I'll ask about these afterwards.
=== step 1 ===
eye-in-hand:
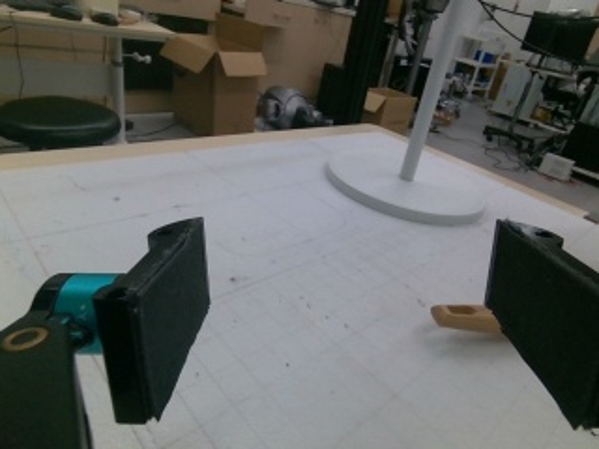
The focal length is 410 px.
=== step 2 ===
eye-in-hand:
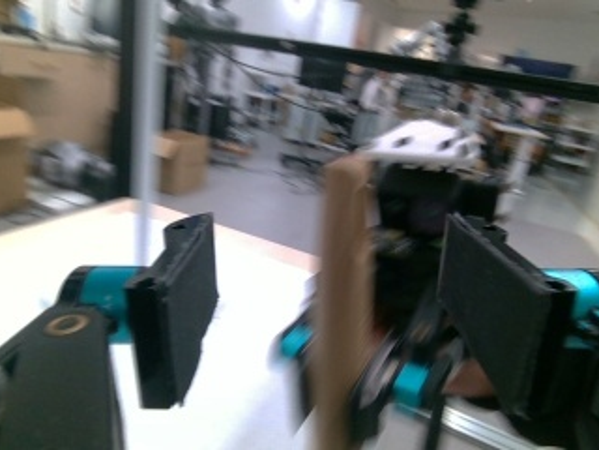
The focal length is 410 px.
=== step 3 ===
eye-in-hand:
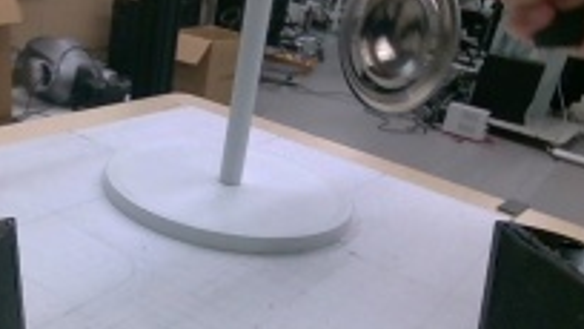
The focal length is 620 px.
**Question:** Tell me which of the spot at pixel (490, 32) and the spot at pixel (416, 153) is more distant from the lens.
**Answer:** The spot at pixel (490, 32), by depth.

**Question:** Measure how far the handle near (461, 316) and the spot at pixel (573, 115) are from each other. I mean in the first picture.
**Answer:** About 3.72 m apart.

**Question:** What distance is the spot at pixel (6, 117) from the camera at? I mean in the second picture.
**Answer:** Roughly 1.87 m from the viewpoint.

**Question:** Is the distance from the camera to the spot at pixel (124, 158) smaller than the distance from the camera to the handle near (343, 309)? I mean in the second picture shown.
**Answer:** no

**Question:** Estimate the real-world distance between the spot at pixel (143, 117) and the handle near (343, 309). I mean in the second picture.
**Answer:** Best guess: 0.37 m.

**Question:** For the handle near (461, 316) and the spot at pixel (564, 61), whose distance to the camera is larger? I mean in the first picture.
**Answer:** The spot at pixel (564, 61), by depth.

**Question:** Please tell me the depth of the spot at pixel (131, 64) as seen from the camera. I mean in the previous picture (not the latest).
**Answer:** Depth: 1.45 m.

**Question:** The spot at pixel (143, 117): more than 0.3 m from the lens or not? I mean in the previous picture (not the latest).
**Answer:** yes

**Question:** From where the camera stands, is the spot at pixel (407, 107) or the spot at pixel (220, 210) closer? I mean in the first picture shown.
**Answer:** It looks like the spot at pixel (220, 210) is nearer.

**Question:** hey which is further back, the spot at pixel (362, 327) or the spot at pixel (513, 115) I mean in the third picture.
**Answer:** My answer is the spot at pixel (513, 115).

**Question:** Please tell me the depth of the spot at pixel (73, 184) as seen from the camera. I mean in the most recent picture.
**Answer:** Roughly 0.48 m from the viewpoint.

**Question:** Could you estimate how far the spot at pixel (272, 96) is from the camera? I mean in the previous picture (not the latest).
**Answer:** Estimated at 4.78 m.

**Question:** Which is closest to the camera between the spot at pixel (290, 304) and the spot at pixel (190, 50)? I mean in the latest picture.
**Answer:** The spot at pixel (290, 304) is closer.

